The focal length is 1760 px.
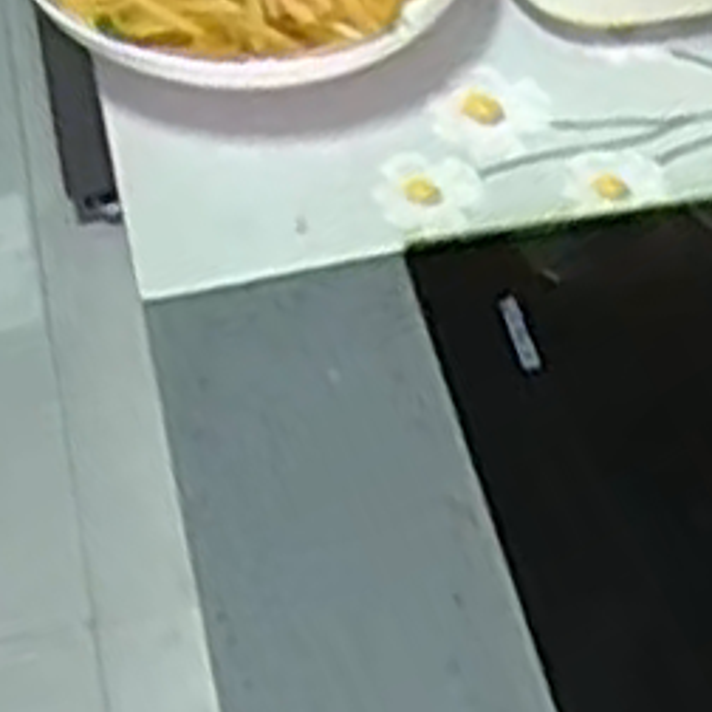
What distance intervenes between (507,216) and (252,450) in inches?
6.14

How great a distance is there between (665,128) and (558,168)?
55mm

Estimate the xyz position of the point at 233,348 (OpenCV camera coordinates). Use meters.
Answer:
(-0.047, -0.002, 0.677)

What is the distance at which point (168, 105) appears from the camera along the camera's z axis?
756 mm

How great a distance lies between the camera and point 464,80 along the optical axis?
0.773 metres

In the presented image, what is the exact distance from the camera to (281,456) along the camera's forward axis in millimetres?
643

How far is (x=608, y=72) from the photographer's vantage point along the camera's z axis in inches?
30.62

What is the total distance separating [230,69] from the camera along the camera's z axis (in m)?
0.754

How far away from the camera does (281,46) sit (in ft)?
2.492

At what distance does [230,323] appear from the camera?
0.689m

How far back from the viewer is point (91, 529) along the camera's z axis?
66.53 inches

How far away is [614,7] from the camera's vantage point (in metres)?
0.792

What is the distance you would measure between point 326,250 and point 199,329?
0.221 ft

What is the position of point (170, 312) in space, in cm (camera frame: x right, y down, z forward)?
(-7.1, -1.7, 69.0)

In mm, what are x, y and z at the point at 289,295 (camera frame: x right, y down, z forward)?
(-26, -24, 708)
